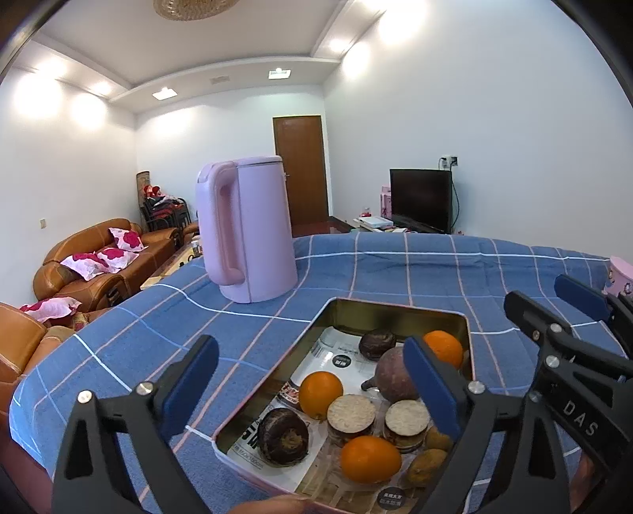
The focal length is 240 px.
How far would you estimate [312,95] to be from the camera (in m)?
3.616

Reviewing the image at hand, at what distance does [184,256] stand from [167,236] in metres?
1.328

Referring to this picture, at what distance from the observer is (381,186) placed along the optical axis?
252.0cm

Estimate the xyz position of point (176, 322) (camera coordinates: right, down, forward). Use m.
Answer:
(-0.188, 0.073, 0.300)

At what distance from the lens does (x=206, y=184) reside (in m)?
0.248

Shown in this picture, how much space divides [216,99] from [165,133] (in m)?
1.084

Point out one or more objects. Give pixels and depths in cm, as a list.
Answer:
- tin (400,312): 23.5 cm
- dark purple fruit (393,374): 15.7 cm
- tabletop (435,269): 36.5 cm
- tall lilac kettle (247,229): 32.4 cm

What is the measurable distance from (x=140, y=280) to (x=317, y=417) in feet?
7.712

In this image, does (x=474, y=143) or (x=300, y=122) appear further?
(x=300, y=122)

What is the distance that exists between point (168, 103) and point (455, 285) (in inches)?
195.43

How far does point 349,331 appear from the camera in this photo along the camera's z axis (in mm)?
272

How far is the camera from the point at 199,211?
26.1cm

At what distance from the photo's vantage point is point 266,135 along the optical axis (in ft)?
12.214

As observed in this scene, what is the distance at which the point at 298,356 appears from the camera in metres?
0.209

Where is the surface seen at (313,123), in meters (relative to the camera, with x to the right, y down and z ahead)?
(0.071, -2.666, 3.830)

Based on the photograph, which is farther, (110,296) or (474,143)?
(110,296)

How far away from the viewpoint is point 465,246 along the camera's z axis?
14.36 inches

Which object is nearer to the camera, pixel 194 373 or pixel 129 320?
pixel 194 373
